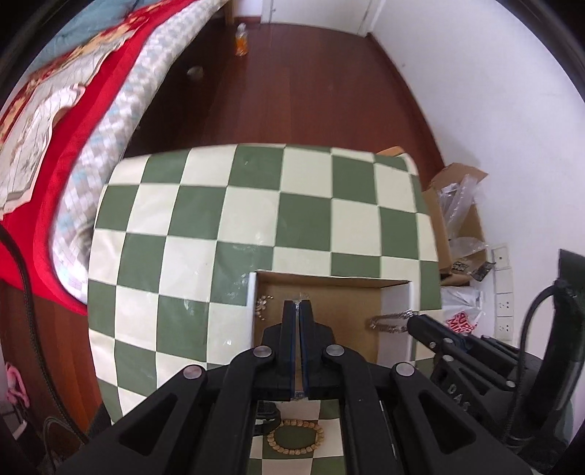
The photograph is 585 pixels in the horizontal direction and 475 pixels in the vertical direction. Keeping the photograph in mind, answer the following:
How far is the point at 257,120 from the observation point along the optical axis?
87.5 cm

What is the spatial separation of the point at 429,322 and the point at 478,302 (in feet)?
2.26

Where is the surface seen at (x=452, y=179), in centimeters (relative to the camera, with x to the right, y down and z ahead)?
(59.6, -25.8, 66.5)

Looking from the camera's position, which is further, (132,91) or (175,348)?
(132,91)

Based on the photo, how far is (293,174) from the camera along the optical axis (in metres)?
0.33

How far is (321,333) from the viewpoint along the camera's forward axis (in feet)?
0.32

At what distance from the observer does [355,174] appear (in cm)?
34.1

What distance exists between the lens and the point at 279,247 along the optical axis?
297 millimetres

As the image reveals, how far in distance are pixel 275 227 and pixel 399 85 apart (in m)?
1.53

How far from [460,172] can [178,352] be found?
0.93 metres

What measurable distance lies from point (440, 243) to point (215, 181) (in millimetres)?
710

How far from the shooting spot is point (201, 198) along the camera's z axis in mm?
298

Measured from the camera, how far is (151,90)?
15.34 inches

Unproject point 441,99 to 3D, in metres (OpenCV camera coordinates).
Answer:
(0.768, -0.773, 0.781)

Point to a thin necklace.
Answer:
[261,308]

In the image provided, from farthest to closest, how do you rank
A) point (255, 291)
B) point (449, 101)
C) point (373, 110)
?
point (373, 110), point (449, 101), point (255, 291)

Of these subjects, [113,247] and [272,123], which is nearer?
[113,247]

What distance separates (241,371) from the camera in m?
0.07
